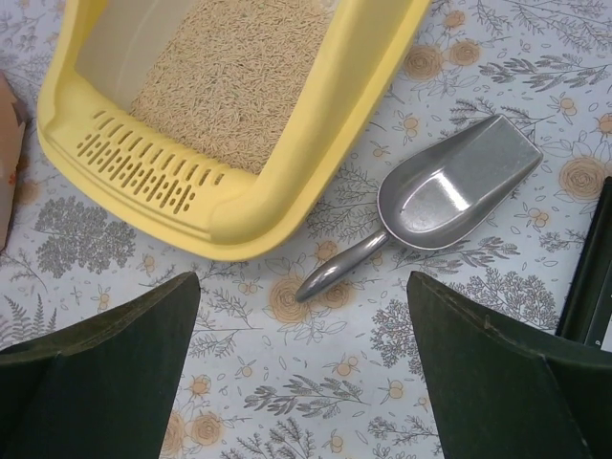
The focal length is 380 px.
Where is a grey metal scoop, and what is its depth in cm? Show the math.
Pixel: (459, 186)
Endpoints: (298, 300), (521, 133)
Size in pixels = √((521 - 298)² + (300 - 133)²) = 279 px
Real size ≈ 23.7 cm
Distance from the camera = focal length × real size / size in pixels = 380 × 23.7 / 279 = 32.3 cm
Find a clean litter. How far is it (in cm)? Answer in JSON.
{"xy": [239, 76], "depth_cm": 36.6}
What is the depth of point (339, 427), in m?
0.32
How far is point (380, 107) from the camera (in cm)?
37.0
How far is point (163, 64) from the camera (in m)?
0.41
